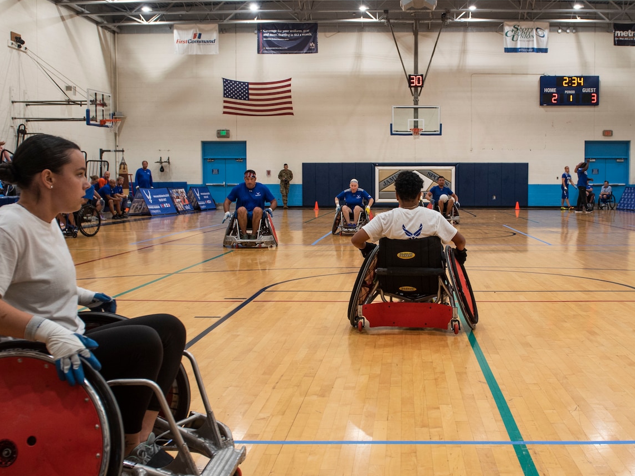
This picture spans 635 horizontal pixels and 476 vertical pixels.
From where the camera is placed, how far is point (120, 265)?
9.09m

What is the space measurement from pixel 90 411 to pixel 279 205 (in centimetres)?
2367

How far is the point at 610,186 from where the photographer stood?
2329 centimetres

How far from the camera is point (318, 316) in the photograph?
5.54 m

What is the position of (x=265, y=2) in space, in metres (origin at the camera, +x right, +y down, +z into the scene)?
(-1.88, -8.88, 22.97)

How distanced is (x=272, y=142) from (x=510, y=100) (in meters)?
9.82

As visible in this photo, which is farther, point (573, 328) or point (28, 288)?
point (573, 328)

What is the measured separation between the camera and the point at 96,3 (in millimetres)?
21611

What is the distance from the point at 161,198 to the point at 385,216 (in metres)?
17.7

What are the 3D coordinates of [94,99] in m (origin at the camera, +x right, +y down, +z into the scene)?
(-7.80, -4.94, 22.53)

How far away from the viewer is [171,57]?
25005 millimetres

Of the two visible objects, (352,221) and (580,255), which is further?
(352,221)

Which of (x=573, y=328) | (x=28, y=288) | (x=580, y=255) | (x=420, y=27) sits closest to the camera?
(x=28, y=288)

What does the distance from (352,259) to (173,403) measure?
6.90m

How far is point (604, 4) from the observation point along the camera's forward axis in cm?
2140

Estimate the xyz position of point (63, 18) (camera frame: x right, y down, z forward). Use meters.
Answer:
(-8.67, -7.63, 22.09)

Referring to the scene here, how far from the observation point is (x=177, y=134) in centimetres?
2529

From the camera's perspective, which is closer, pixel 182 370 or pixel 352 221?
pixel 182 370

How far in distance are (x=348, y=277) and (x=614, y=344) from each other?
3.87m

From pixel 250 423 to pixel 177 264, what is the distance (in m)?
6.32

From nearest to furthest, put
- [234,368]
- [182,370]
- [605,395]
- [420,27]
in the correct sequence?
1. [182,370]
2. [605,395]
3. [234,368]
4. [420,27]

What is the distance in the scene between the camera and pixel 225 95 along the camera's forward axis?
77.8 ft

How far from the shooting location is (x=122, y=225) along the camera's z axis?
1703 centimetres
